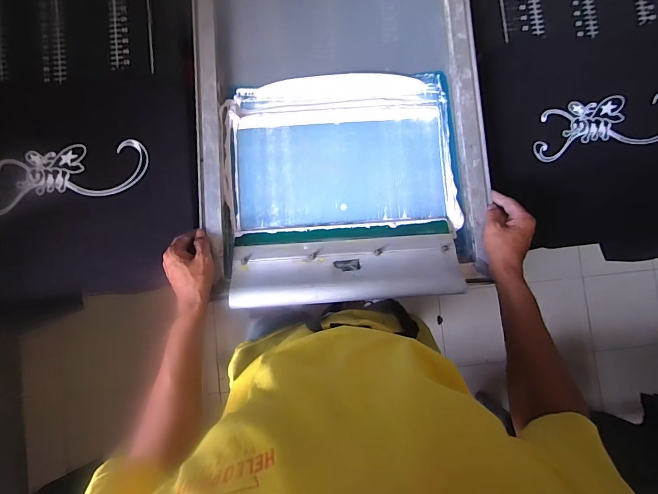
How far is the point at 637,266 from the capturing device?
1334 mm

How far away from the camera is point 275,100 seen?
0.61 metres

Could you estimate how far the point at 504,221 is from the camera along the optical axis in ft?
1.78

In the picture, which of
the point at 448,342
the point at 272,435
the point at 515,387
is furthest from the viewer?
the point at 448,342

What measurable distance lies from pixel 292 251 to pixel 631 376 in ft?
4.58

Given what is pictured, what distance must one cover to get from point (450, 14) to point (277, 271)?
1.689 ft

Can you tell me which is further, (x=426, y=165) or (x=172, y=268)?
(x=426, y=165)

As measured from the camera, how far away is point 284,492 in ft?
0.75

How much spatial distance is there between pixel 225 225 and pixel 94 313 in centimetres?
119.2

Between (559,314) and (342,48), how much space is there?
4.398 ft

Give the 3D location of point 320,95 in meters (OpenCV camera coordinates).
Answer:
(-0.015, -0.260, 0.610)

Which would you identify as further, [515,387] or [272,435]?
[515,387]

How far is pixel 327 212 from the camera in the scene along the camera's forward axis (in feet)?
1.94

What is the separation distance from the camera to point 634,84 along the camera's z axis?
63.6 cm

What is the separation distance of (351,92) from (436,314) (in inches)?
38.76

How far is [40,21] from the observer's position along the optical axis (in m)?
0.61

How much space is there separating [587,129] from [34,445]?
1867 millimetres

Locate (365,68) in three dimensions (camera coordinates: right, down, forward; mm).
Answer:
(64, -310, 616)

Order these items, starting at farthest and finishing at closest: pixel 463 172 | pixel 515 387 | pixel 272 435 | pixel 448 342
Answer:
pixel 448 342 → pixel 463 172 → pixel 515 387 → pixel 272 435

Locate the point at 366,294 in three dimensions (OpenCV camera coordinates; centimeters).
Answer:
(5.6, 7.1, 52.9)

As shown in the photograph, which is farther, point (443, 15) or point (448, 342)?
point (448, 342)

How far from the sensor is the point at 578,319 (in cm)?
137.6

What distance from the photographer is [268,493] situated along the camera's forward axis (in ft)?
0.76
